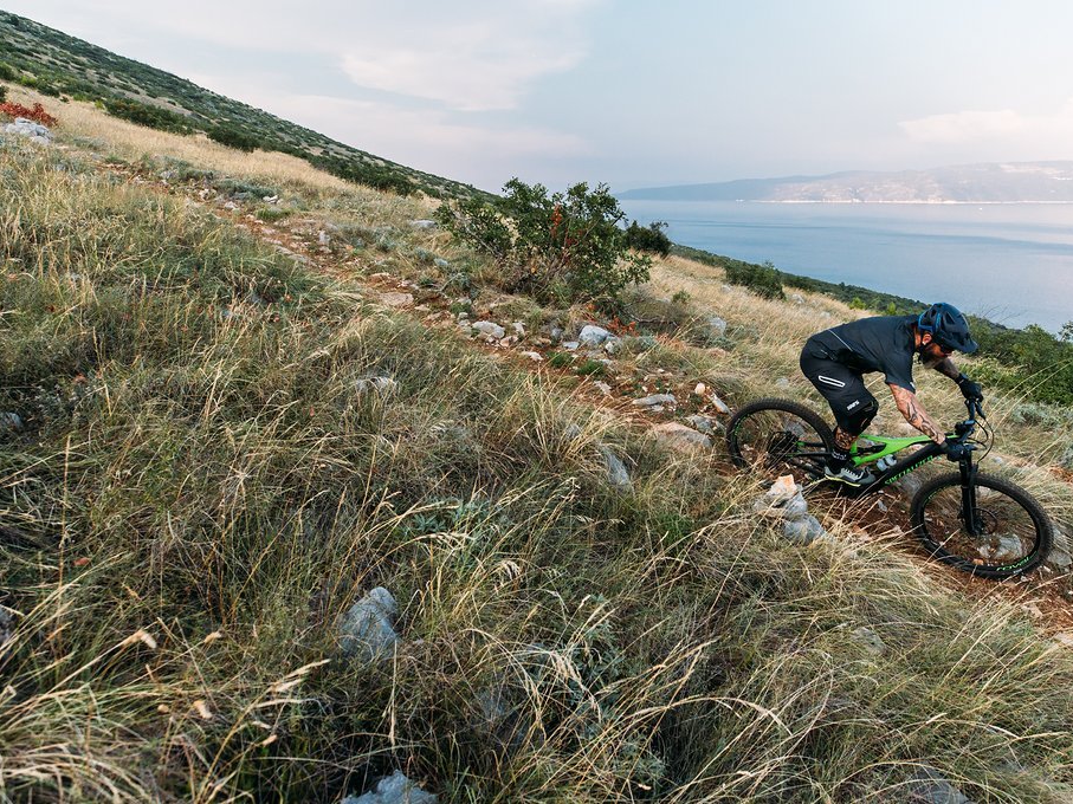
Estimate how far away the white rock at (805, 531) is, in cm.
383.8
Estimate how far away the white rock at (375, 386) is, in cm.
373.7
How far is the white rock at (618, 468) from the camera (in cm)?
386.1
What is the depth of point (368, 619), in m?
2.102
